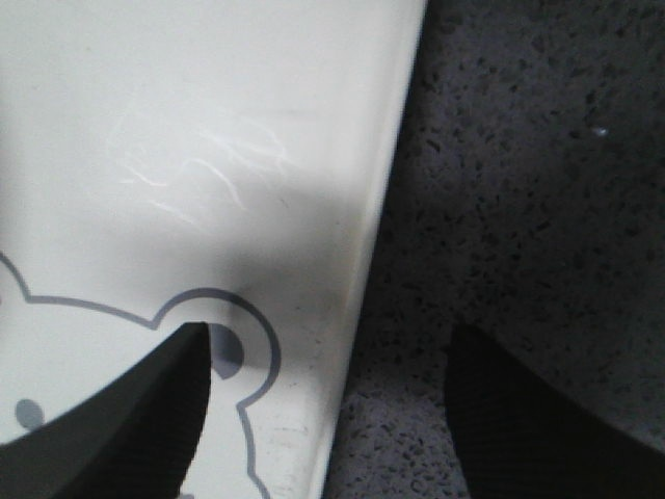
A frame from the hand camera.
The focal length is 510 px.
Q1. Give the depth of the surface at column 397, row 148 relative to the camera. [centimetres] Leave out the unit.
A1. 12.0

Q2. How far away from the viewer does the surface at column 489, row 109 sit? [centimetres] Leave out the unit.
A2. 11.6

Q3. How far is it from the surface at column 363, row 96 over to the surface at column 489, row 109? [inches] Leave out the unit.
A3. 1.1

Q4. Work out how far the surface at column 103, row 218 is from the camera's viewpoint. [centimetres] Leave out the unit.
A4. 13.5

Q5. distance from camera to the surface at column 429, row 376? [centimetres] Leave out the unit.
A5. 13.9

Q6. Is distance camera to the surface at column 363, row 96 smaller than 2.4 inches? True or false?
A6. false

